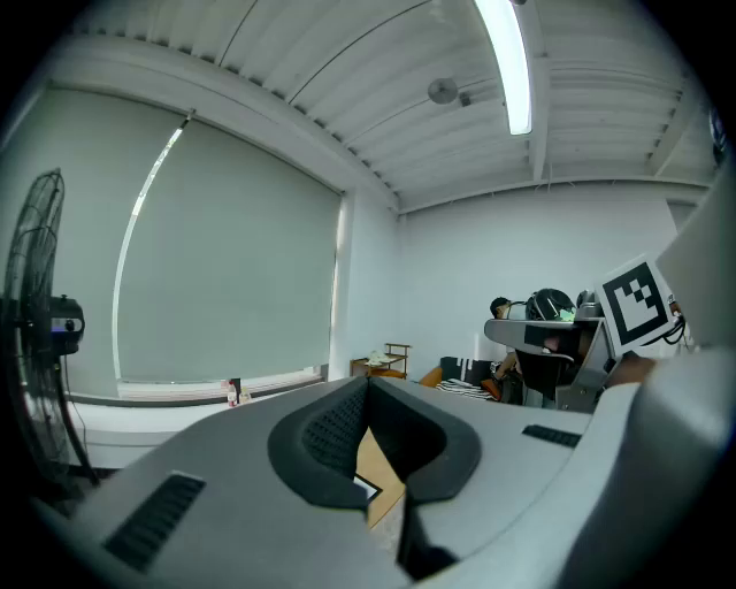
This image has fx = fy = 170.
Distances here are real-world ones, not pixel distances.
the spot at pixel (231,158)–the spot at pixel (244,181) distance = 0.26 meters
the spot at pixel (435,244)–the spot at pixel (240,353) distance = 2.83 meters
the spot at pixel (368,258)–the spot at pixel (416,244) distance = 1.05 meters
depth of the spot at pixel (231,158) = 1.05 meters
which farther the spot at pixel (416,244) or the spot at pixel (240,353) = The spot at pixel (416,244)
